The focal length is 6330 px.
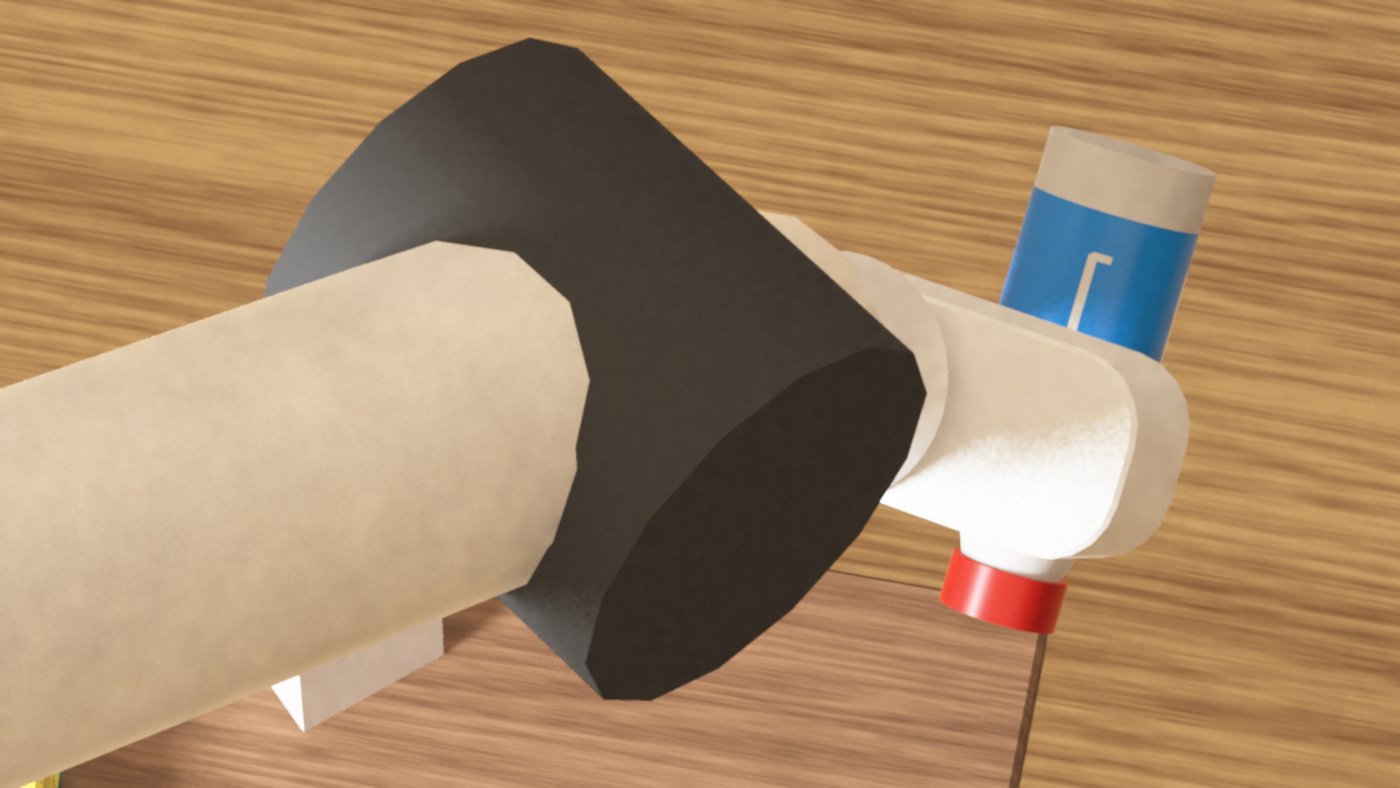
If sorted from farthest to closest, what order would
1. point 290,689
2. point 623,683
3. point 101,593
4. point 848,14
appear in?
1. point 848,14
2. point 290,689
3. point 623,683
4. point 101,593

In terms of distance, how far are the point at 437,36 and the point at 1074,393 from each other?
1493 millimetres

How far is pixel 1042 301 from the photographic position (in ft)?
5.11

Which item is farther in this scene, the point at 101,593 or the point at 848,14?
the point at 848,14

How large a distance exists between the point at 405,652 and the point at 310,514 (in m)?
0.56

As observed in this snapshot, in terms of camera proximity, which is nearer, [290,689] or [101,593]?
[101,593]

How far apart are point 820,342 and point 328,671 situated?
1.648 feet

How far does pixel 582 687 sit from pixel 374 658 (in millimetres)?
62

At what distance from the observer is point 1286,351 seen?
281.8cm

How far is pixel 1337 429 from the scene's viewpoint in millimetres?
2796

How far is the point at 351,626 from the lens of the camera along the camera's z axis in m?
1.26

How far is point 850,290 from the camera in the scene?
1393mm

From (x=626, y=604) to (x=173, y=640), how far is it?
12.4cm

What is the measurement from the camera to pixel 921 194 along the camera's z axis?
2860 mm

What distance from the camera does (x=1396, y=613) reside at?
2.75 metres

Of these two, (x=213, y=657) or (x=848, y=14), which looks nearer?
(x=213, y=657)

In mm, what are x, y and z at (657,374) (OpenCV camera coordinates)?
(-9, -4, 1295)

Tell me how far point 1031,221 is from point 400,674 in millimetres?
322

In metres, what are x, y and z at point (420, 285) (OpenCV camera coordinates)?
(-0.057, -0.022, 1.292)

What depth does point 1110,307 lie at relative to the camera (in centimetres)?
155.3

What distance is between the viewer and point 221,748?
179.9cm

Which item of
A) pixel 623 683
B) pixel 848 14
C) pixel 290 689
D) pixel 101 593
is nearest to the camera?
pixel 101 593

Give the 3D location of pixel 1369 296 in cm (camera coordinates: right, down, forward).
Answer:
(30.0, -4.4, 283.4)
